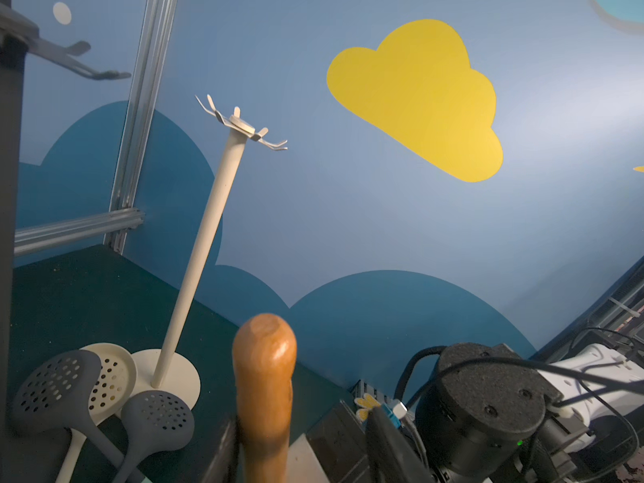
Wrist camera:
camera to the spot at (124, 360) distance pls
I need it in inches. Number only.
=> 14.7
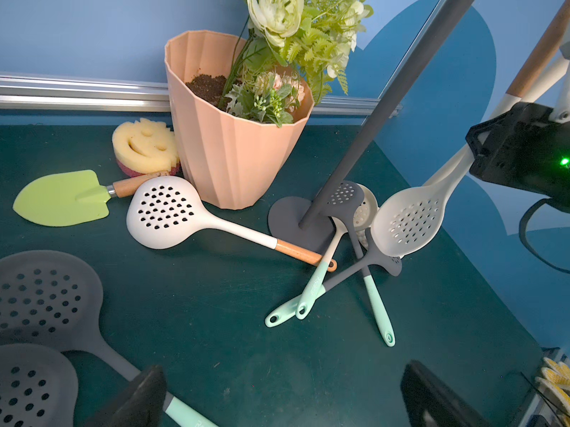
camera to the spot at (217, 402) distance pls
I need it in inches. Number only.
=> 10.3
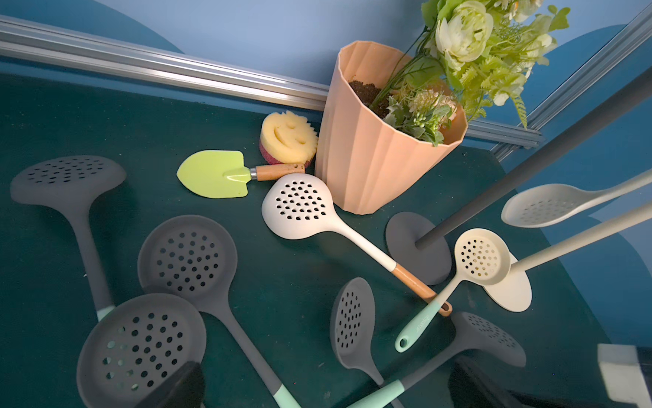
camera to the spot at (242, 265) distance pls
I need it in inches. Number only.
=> 12.8
